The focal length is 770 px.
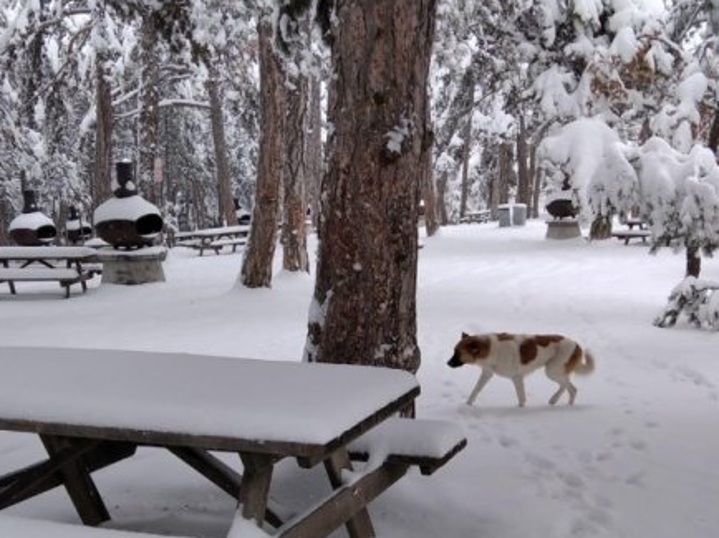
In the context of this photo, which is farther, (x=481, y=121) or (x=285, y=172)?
(x=481, y=121)

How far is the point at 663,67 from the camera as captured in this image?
14511mm

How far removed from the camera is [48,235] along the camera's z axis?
17275mm

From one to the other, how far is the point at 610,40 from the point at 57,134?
17.5 m

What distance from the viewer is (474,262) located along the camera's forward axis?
1813 cm

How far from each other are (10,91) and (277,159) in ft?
38.0

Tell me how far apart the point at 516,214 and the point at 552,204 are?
21.2 ft

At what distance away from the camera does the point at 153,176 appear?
21.3 metres

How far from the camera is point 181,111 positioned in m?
35.8

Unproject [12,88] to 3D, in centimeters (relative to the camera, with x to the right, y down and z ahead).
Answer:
(-974, -502, 2264)

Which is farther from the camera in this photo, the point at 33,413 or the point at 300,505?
the point at 300,505

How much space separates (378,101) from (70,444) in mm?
2200

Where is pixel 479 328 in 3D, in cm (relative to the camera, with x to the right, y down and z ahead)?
(154, 77, 973)

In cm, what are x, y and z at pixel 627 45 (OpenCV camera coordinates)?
(467, -388, 1361)

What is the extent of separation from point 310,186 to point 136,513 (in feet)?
97.4

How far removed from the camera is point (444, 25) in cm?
1886

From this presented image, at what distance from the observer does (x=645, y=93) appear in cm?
1827

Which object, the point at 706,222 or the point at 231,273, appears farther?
the point at 231,273

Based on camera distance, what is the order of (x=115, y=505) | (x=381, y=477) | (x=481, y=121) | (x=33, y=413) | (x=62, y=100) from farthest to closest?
(x=481, y=121) > (x=62, y=100) > (x=115, y=505) > (x=381, y=477) > (x=33, y=413)

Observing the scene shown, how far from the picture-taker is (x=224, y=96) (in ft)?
87.7

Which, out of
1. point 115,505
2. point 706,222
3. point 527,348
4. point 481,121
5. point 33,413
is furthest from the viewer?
point 481,121

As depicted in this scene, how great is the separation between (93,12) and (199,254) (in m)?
8.56

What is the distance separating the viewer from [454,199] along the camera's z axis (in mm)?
59746
